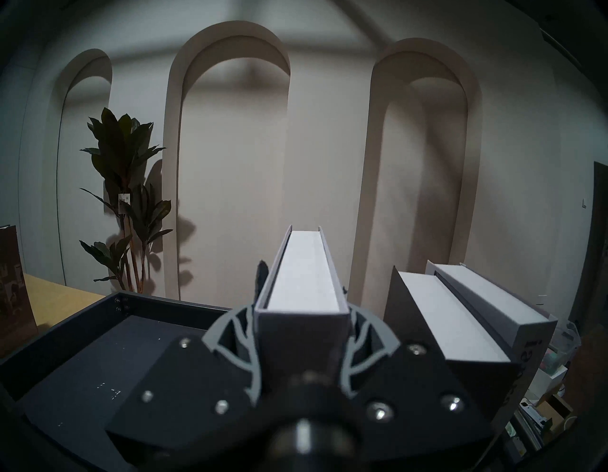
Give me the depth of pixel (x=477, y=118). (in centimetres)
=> Roughly 135.1 cm from the viewpoint.
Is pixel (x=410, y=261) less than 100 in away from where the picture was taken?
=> yes
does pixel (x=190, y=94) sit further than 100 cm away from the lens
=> yes
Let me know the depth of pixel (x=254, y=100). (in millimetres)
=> Roughly 1513 mm from the viewpoint.
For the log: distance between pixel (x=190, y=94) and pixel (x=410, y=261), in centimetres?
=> Around 201.6 cm, point to point.
